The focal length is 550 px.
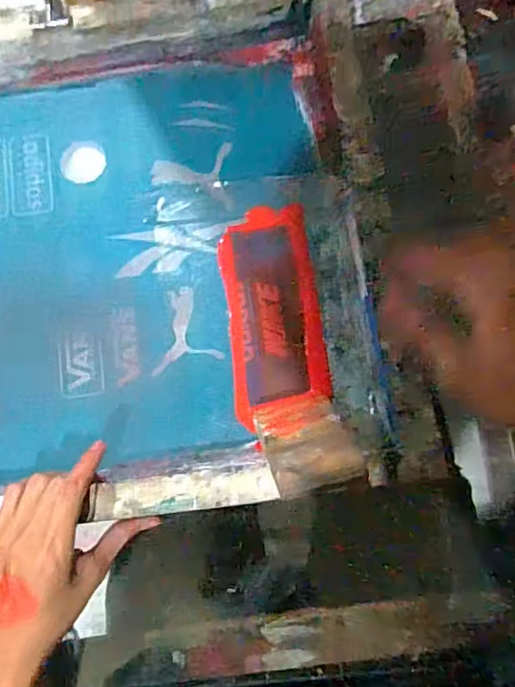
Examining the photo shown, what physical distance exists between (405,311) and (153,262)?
213mm

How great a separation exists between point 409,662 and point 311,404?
0.20 metres

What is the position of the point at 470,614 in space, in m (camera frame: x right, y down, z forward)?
(0.147, 0.192, 0.393)

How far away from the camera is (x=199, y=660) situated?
424 millimetres

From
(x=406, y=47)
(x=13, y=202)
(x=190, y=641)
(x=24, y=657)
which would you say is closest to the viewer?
(x=24, y=657)

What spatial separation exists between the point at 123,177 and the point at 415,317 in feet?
0.93

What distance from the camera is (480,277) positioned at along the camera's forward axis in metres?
0.44

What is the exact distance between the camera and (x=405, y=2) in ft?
1.86

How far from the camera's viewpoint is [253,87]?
536 mm

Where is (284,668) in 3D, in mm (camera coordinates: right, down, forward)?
(20, 261, 424)

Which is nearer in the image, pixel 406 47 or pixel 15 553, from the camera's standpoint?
pixel 15 553

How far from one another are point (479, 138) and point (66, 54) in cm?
38.3

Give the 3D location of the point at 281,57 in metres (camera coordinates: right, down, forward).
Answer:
(0.017, -0.264, 0.548)

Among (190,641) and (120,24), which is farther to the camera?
(120,24)

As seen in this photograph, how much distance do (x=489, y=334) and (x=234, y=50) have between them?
1.146ft

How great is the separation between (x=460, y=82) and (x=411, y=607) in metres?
0.46

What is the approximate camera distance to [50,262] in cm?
48.1

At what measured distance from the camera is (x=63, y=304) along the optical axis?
467 mm

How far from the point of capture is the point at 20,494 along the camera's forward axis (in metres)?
0.37

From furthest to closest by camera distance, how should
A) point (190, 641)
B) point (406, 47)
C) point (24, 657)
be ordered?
point (406, 47)
point (190, 641)
point (24, 657)

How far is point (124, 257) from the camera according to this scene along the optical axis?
1.589 feet

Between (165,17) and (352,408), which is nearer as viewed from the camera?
(352,408)

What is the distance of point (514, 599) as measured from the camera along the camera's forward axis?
0.38 m
